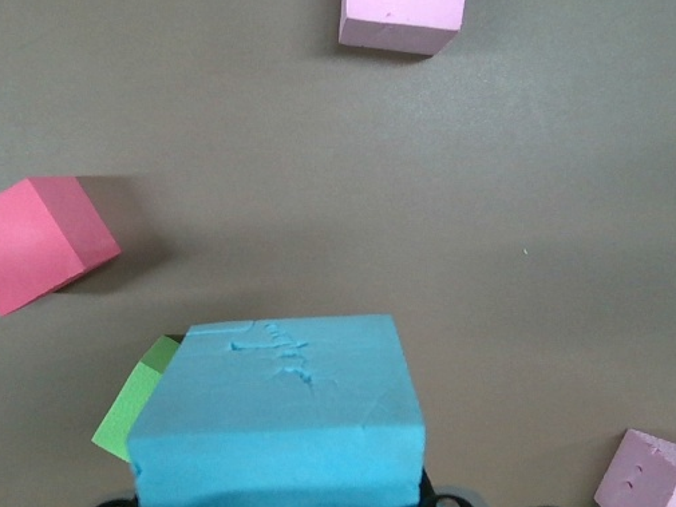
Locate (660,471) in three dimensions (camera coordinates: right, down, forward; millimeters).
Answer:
(213, 144, 340)

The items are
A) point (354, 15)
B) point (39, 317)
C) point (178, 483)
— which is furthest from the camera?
point (39, 317)

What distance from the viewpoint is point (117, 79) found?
33.3 centimetres

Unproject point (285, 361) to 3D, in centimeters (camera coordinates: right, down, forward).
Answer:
(-1.3, 2.8, 13.1)

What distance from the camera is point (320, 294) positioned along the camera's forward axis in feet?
1.177

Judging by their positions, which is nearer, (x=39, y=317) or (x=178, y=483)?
(x=178, y=483)

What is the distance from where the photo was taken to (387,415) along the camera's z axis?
0.107 meters

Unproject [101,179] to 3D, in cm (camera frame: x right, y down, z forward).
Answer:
(-15.8, -4.9, 34.3)

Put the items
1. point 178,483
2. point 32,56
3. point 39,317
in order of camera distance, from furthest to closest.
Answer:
point 39,317 > point 32,56 > point 178,483

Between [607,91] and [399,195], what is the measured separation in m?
0.152

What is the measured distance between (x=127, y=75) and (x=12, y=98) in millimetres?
77

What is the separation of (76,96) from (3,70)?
0.049m

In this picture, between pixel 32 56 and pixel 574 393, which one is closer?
pixel 32 56

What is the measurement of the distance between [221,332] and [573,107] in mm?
297

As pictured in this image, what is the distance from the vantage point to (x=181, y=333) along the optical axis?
360 mm

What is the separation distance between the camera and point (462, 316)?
364mm

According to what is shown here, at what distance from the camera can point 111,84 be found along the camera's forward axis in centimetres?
33.4

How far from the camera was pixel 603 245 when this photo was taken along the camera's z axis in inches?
14.17

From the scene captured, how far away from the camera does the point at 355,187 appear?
0.349 meters

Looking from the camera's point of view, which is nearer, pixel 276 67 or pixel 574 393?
pixel 276 67

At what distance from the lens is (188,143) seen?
34.1 cm

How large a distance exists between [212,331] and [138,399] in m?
0.184

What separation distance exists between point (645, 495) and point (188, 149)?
382 mm
